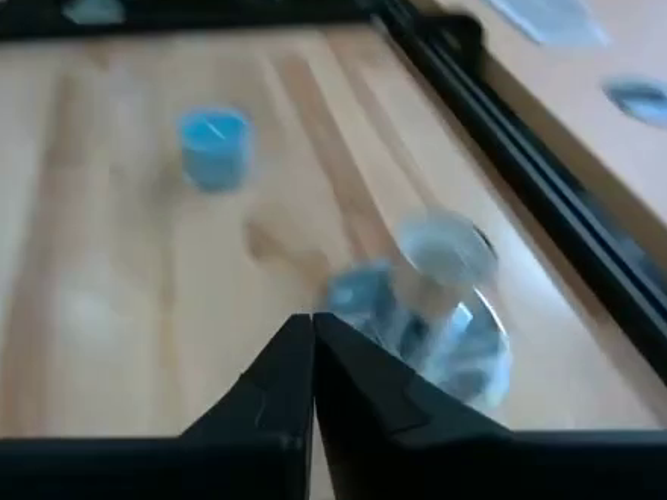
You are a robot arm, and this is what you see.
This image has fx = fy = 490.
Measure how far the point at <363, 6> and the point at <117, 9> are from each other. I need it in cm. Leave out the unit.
25.4
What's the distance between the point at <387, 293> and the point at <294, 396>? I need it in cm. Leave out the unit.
18.5
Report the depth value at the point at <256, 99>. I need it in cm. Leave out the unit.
41.8
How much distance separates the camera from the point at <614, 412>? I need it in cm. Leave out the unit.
25.6
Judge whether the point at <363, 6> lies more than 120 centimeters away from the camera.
no
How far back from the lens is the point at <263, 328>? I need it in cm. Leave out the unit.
26.2
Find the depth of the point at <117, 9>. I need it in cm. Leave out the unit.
47.2
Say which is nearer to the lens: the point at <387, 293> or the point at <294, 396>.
point at <294, 396>
